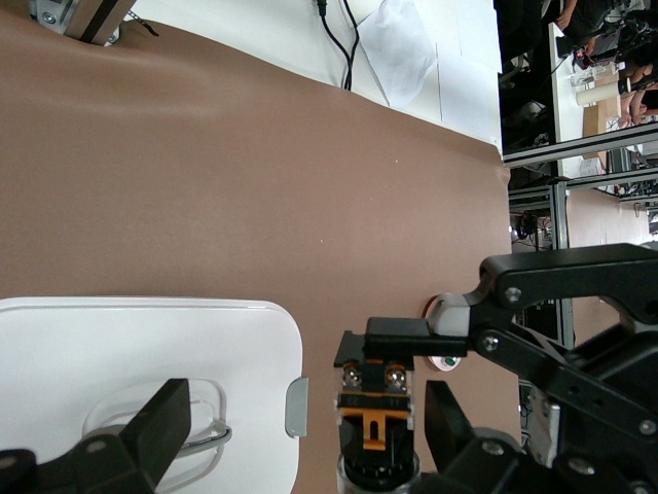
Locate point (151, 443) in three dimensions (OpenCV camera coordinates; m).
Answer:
(-0.055, 0.058, 0.120)

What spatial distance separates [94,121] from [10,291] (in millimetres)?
203

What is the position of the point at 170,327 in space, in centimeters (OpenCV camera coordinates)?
(-14.3, 6.7, 35.0)

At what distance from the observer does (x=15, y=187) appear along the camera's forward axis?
40.1 centimetres

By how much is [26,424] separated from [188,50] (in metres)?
0.467

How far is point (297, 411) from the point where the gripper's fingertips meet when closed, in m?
0.299

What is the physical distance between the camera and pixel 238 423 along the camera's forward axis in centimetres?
39.2

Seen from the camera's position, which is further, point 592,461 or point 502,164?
point 502,164

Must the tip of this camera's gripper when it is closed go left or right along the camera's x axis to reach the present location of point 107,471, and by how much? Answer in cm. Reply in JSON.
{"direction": "left", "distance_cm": 4.2}

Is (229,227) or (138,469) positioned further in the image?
(229,227)

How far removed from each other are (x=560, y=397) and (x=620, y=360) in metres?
0.032

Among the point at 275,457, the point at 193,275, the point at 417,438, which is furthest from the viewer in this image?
the point at 417,438

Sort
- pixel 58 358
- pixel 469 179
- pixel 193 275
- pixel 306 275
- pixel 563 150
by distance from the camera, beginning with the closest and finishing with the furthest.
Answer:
1. pixel 58 358
2. pixel 193 275
3. pixel 306 275
4. pixel 469 179
5. pixel 563 150

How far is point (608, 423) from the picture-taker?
17.1 cm

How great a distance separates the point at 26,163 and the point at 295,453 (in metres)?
0.419

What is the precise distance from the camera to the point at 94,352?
1.007 ft

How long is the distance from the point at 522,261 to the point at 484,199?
3.373 feet

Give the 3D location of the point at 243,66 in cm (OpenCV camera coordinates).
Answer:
(-13.4, -27.8, 59.6)

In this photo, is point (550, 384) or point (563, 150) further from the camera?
point (563, 150)

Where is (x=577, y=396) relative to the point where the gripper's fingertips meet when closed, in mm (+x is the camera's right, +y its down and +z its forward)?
(117, 1, 8)

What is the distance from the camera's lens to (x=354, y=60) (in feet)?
2.581

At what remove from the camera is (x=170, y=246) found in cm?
50.7

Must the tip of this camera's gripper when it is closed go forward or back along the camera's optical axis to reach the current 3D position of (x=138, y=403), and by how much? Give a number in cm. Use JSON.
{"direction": "forward", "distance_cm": 16.5}

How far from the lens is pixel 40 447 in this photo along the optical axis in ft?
0.925

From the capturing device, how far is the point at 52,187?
0.423 m

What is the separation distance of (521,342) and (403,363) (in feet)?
0.177

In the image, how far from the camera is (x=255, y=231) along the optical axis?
59.9cm
